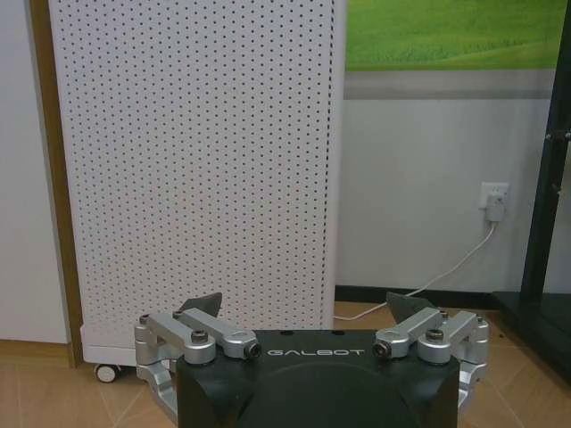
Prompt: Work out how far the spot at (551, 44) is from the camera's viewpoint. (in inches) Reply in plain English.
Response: Roughly 40 inches from the viewpoint.

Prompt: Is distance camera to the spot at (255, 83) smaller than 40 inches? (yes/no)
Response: Yes

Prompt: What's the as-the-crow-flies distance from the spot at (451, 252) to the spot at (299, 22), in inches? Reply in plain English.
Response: About 36 inches apart.

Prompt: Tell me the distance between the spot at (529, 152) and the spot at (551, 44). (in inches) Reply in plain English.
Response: About 12 inches.

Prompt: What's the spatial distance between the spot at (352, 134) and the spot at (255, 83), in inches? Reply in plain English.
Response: It comes to 22 inches.

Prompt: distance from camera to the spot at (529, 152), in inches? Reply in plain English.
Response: I'd estimate 43 inches.

